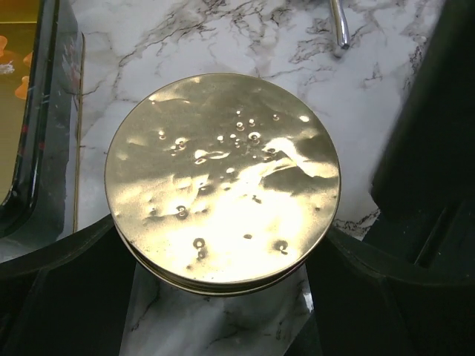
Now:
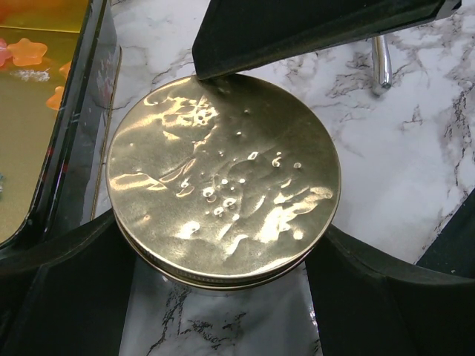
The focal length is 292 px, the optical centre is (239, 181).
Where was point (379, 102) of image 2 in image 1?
[340, 63]
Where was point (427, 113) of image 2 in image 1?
[386, 69]
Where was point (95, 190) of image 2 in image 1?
[75, 170]
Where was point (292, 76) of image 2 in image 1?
[255, 46]
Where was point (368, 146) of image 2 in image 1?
[333, 105]
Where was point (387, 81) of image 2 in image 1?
[345, 42]
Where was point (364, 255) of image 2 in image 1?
on the gripper
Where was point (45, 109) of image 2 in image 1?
[14, 100]
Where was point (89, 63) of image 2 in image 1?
[52, 46]
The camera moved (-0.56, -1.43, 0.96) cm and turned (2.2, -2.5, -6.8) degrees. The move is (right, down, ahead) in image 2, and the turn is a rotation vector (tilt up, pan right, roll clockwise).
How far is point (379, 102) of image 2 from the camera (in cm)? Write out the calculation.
Same point in image 1: (340, 63)
Lens distortion: small
Without the rotation = (340, 63) rotated by (-2.2, 2.5, 6.8) degrees = (366, 87)
Shift in y = 87 - 102 = -15 px
Pixels from centre = 87 - 181 = -94 px
Depth = (focal length · move down - pixels from centre · move ahead) / shift = (292 · (-1.43) - (-94) · 0.96) / (-15) = (-417.56 - (-90.24)) / (-15) = -327.32 / (-15) = 21.8 cm
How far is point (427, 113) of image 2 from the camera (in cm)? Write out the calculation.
Same point in image 1: (386, 69)
Lens distortion: small
Without the rotation = (386, 69) rotated by (-2.2, 2.5, 6.8) degrees = (412, 98)
Shift in x = 412 - 427 = -15 px
Pixels from centre = 412 - 239 = 173 px
Depth = (focal length · move right - pixels from centre · move ahead) / shift = (292 · (-0.56) - 173 · 0.96) / (-15) = (-163.52 - 166.08) / (-15) = -329.6 / (-15) = 22.0 cm
